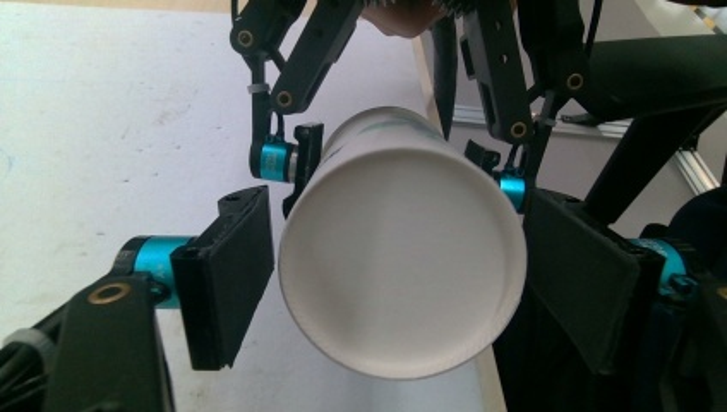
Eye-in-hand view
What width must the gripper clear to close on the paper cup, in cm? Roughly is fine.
I'd say 5 centimetres.
